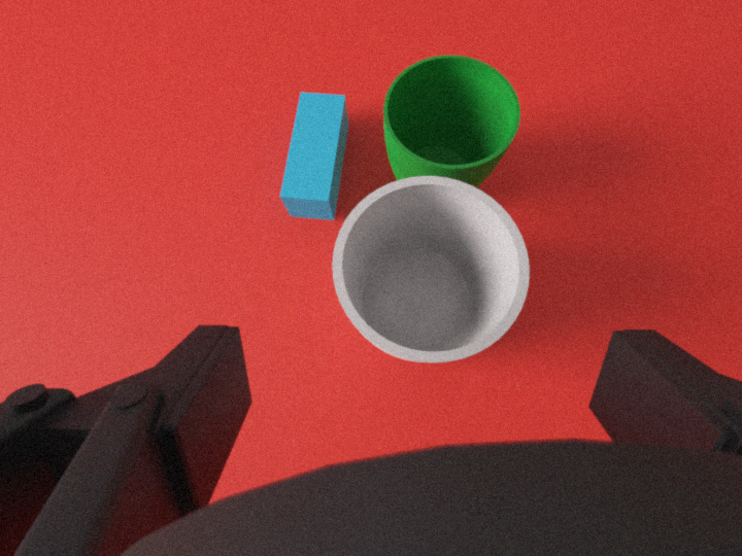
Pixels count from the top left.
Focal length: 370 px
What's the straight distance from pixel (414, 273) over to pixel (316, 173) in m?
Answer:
0.07 m
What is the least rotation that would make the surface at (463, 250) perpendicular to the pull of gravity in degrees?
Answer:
85 degrees
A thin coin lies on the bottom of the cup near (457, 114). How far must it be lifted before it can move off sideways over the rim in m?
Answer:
0.05 m
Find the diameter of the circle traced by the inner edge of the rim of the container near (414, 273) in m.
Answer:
0.06 m
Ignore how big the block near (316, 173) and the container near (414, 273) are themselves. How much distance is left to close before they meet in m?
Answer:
0.03 m
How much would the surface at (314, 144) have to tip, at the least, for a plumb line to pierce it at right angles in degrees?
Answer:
0 degrees
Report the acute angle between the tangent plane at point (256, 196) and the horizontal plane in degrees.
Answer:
0 degrees
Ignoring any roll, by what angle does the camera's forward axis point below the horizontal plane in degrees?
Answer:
74 degrees
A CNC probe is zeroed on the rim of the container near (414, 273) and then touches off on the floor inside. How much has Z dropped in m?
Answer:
0.06 m
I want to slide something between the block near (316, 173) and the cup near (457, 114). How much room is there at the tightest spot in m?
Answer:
0.03 m
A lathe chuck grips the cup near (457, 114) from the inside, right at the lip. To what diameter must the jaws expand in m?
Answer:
0.05 m
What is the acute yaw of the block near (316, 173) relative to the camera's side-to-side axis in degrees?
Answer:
84 degrees
